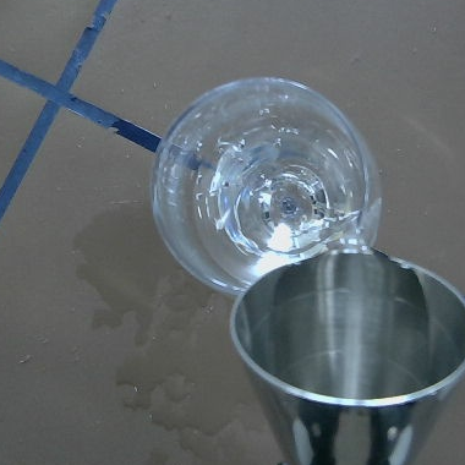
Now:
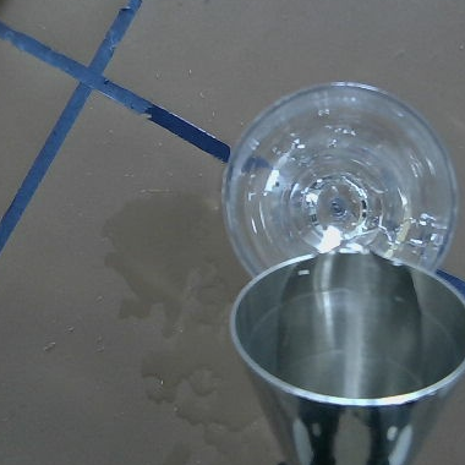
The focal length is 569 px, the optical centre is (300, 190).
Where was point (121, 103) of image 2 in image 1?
[89, 118]
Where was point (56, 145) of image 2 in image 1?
[27, 161]
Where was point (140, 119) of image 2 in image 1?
[107, 133]
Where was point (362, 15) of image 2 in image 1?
[318, 24]
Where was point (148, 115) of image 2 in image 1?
[115, 129]
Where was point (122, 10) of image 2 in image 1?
[87, 29]
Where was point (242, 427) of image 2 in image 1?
[217, 431]
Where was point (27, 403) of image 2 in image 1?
[5, 416]
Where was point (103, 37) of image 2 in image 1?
[69, 56]
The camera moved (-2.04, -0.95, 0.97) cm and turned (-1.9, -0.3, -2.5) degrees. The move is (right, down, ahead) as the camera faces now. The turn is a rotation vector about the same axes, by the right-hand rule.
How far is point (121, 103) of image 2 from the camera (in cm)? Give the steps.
Match in image 1: (89, 118)
Lens distortion: small
With the camera's turn undone = (89, 118) rotated by (1.9, 0.3, 2.5) degrees = (95, 90)
Shift in x = 95 - 121 = -26 px
Pixels from centre = 95 - 300 = -205 px
Depth = (focal length * move right - pixels from centre * move ahead) / shift = (569 * (-2.04) - (-205) * 0.97) / (-26) = (-1160.76 - (-198.85)) / (-26) = -961.91 / (-26) = 37.0 cm
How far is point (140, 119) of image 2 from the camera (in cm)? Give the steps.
Match in image 1: (107, 133)
Lens distortion: small
With the camera's turn undone = (107, 133) rotated by (1.9, 0.3, 2.5) degrees = (113, 106)
Shift in x = 113 - 140 = -27 px
Pixels from centre = 113 - 300 = -187 px
Depth = (focal length * move right - pixels from centre * move ahead) / shift = (569 * (-2.04) - (-187) * 0.97) / (-27) = (-1160.76 - (-181.39)) / (-27) = -979.37 / (-27) = 36.3 cm
